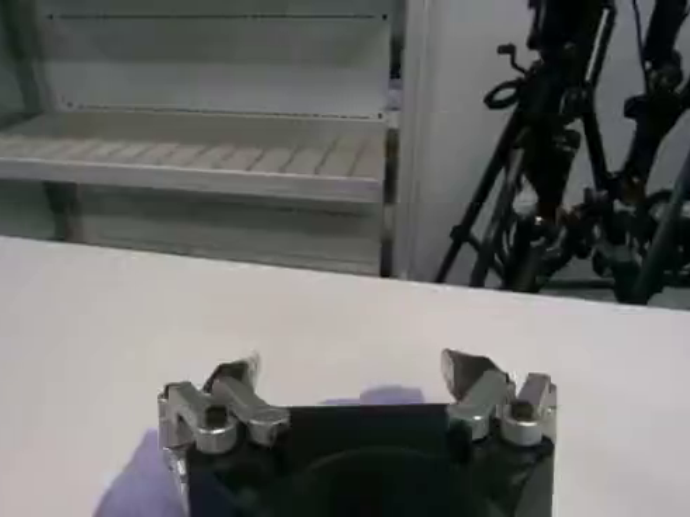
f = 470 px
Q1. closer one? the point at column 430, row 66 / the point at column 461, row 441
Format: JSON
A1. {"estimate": "point at column 461, row 441"}

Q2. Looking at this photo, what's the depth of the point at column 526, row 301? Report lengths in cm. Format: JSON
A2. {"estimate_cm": 34.1}

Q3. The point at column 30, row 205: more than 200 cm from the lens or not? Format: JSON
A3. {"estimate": false}

